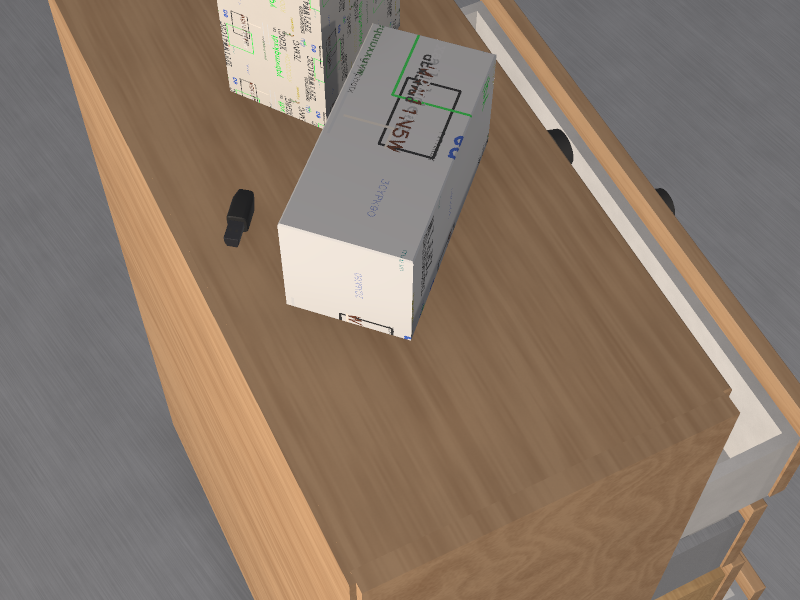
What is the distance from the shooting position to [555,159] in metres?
0.75

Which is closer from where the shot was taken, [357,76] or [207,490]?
[357,76]

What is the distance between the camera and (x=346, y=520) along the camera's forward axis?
0.64 meters

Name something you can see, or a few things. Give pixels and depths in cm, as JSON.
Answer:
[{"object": "box", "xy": [387, 181], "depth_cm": 65.5}]

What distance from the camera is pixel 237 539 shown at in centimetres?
115.3

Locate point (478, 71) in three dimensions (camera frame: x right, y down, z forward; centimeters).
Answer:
(4.0, -11.6, 69.2)

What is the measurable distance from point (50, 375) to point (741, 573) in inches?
27.55

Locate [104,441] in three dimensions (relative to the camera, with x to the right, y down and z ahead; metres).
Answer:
(-0.291, 0.139, 1.338)

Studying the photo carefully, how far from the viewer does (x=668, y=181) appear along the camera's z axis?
1.51m

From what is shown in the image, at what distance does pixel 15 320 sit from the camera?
4.629 ft

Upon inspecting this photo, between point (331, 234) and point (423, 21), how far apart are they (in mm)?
222

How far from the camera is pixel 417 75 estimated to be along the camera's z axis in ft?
2.27

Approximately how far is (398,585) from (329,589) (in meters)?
0.07

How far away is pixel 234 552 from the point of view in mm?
1251

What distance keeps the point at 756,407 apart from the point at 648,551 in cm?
12.6

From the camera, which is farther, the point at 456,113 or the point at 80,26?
the point at 80,26

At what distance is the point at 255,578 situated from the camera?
113.7 centimetres

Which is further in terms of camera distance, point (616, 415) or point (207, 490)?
point (207, 490)
